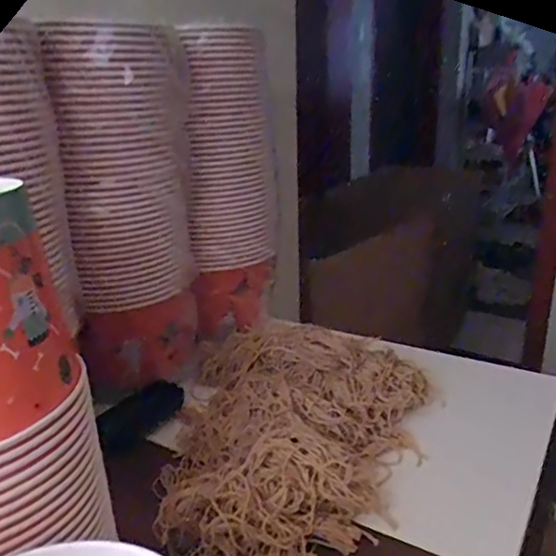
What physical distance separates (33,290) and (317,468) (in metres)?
0.290

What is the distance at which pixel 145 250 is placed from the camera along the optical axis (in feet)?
2.027

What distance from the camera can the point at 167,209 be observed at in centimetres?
60.2

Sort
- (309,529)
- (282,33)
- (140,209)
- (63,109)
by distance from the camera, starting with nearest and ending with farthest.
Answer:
(309,529) < (63,109) < (140,209) < (282,33)

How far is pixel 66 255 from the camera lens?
1.762ft

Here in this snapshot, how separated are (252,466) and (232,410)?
91 millimetres

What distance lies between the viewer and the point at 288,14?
62.5cm

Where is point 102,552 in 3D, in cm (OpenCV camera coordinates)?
(-9.5, 14.9, 30.1)

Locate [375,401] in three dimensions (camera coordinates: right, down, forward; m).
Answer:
(0.107, 0.136, 0.615)

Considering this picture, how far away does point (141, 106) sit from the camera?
0.558 metres

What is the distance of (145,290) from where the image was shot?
2.099 feet

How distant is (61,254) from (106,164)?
0.337 feet

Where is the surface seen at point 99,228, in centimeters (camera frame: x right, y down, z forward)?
(-19.1, -5.3, 59.4)

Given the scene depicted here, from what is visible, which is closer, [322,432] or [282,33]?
[322,432]

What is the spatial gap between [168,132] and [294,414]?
324 mm

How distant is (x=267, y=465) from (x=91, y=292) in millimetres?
283

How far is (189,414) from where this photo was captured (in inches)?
25.48

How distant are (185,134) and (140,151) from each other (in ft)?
0.306

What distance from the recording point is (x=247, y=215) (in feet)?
2.472

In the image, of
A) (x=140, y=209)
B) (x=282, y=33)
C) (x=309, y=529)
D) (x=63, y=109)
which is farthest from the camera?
(x=282, y=33)

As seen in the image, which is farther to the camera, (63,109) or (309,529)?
(63,109)

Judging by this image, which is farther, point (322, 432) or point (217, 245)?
point (217, 245)

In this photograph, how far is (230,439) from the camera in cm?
55.2
